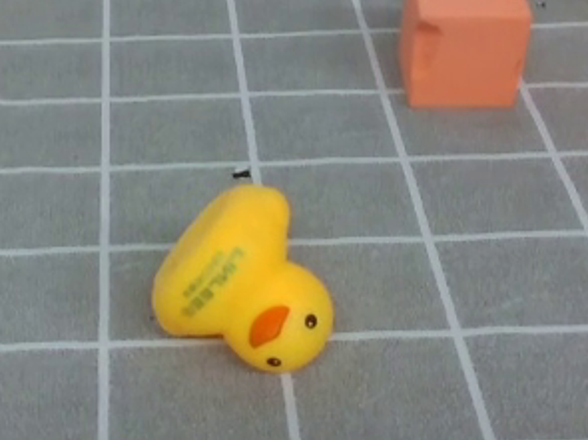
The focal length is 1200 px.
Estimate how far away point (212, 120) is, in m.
0.430
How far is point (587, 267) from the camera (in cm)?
36.7
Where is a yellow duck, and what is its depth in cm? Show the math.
Location: (226, 283)
Edges: (176, 244), (332, 305)
Apparent size = √((332 − 176)² + (305 − 244)²) = 168 px
Actual size ≈ 4.5 cm
Distance = focal length × actual size / apparent size = 1200 × 4.5 / 168 = 32.1 cm
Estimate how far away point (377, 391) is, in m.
0.330
